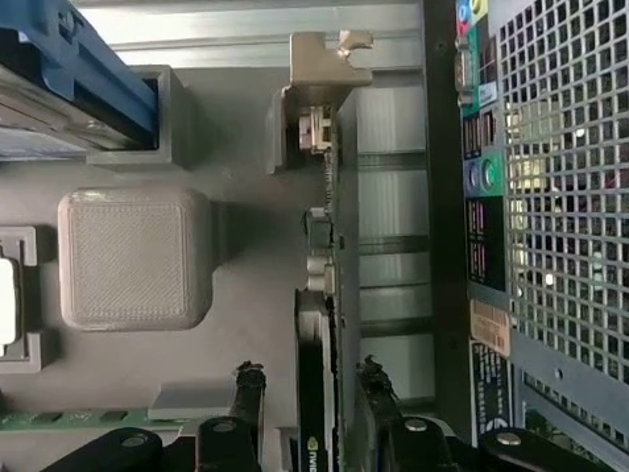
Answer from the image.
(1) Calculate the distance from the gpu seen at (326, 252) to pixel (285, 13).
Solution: Somewhere around 13.2 centimeters.
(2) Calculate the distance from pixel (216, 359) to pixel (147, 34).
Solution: Somewhere around 15.6 centimeters.
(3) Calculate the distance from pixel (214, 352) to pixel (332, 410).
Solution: Somewhere around 8.9 centimeters.
